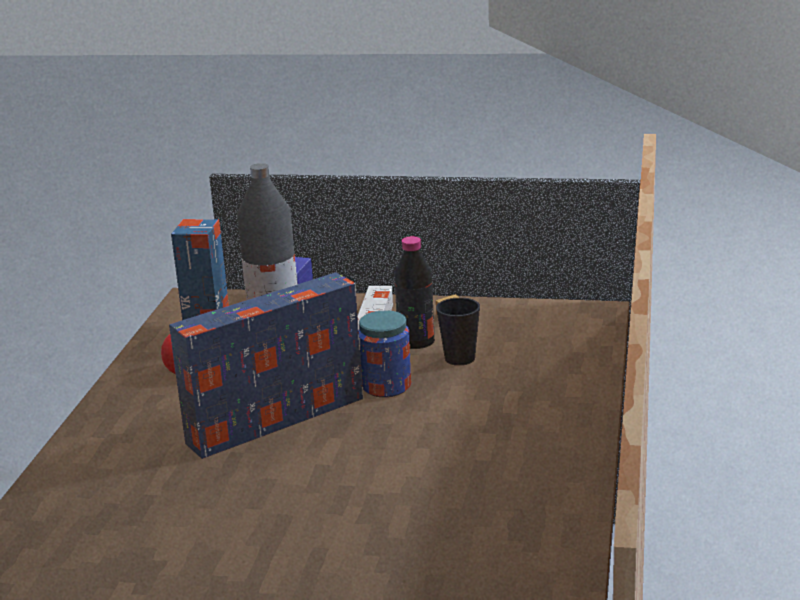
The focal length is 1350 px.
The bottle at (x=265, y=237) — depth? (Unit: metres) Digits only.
2.19
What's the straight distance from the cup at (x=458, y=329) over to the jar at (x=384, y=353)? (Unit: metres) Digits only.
0.15
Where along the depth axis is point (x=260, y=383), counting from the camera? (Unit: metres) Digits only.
1.98
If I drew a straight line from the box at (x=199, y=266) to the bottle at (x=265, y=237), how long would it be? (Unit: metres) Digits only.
0.14
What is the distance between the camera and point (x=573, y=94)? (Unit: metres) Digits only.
5.91
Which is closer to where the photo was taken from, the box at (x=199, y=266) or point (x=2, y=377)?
box at (x=199, y=266)
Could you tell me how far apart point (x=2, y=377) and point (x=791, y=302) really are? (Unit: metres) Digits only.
2.24
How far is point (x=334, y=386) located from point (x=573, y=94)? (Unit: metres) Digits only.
4.08
